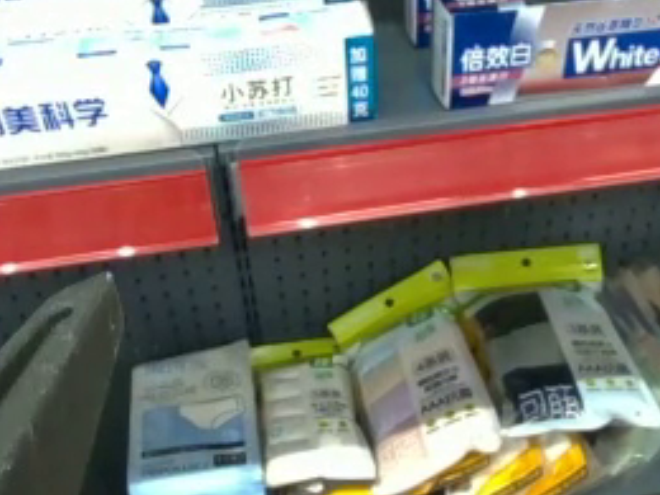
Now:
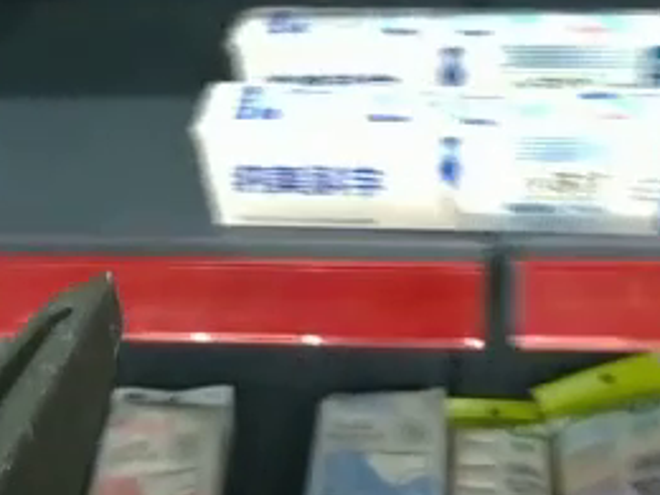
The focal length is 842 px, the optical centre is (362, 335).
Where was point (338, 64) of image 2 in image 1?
[56, 23]
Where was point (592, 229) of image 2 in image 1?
[291, 128]
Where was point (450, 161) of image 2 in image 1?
[156, 83]
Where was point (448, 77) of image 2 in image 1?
[153, 22]
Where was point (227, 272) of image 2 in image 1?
out of view
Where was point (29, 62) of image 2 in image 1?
out of view
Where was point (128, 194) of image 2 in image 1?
out of view
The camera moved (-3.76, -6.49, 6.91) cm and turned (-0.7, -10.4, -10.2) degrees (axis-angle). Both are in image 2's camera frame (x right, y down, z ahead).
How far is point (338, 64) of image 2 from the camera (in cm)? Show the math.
Match in image 1: (56, 23)
Lens distortion: small
With the camera's turn undone = (56, 23) rotated by (0.7, 10.4, 10.2) degrees = (276, -10)
Disparity in y = -10 − 64 = -74 px
Pixels from centre = -10 − 335 = -345 px
Depth = (focal length × move down − pixels from centre × move ahead) ÷ disparity = (842 × (-6.49) − (-345) × 6.91) ÷ (-74) = (-5464.58 − (-2383.95)) ÷ (-74) = -3080.63 ÷ (-74) = 41.6 cm
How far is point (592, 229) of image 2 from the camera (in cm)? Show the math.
Match in image 1: (291, 128)
Lens distortion: small
With the camera's turn undone = (291, 128) rotated by (0.7, 10.4, 10.2) degrees = (483, 120)
Disparity in x = 483 − 592 = -109 px
Pixels from centre = 483 − 362 = 121 px
Depth = (focal length × move right − pixels from centre × move ahead) ÷ disparity = (842 × (-3.76) − 121 × 6.91) ÷ (-109) = (-3165.92 − 836.11) ÷ (-109) = -4002.03 ÷ (-109) = 36.7 cm
